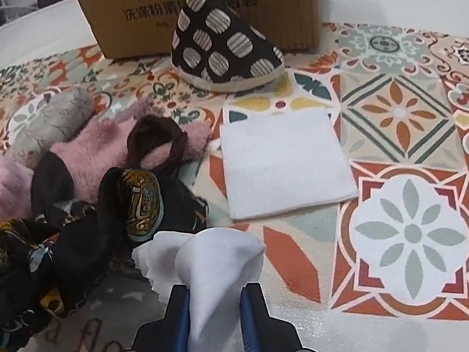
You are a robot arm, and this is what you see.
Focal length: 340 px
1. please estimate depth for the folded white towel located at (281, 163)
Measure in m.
About 0.206 metres from the camera.
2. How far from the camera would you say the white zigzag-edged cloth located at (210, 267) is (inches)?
Roughly 4.2 inches.
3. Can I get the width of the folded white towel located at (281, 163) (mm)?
I'd put it at 77 millimetres.
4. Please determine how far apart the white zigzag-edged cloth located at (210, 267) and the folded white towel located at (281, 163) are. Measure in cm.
About 11.7 centimetres.
